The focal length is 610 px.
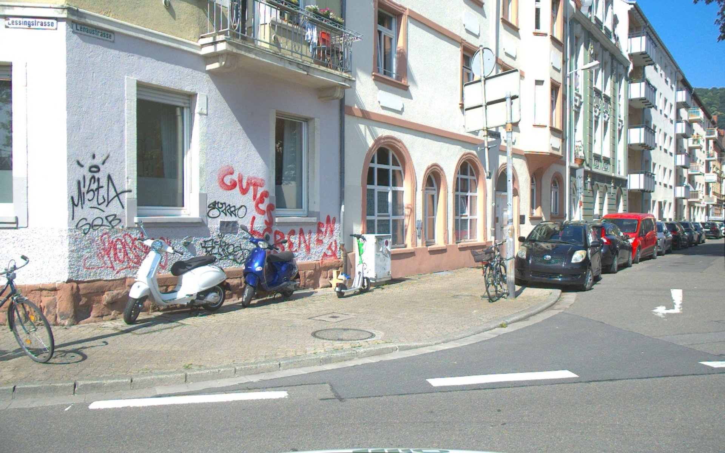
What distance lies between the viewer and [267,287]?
10638 millimetres

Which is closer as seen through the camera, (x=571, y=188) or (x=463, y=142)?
(x=463, y=142)

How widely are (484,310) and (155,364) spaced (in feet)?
19.3

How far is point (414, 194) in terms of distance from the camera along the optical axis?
54.0 ft

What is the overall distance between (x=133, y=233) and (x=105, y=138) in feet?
4.63

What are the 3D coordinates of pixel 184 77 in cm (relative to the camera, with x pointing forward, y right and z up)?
(1009, -305, 229)

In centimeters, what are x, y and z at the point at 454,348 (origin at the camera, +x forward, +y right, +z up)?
(769, 108, -151)

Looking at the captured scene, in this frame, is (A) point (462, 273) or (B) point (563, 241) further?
(A) point (462, 273)

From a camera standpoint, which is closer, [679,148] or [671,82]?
[671,82]

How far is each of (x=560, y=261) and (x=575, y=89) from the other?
18.6 meters

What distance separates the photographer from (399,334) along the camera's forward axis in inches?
329

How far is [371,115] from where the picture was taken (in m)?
14.6

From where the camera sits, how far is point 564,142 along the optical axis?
27.8 metres

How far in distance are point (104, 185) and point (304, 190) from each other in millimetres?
4851

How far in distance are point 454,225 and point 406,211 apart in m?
2.59

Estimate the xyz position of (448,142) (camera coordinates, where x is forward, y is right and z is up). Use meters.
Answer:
(18.13, 2.39, 2.29)

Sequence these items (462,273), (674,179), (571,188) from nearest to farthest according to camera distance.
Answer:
1. (462,273)
2. (571,188)
3. (674,179)

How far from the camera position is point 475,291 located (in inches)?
514

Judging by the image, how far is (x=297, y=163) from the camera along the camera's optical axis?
43.3 feet

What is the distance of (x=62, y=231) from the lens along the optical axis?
8.44m

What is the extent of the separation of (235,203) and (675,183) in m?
53.9

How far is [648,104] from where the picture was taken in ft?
134

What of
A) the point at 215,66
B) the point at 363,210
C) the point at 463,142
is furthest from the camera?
the point at 463,142
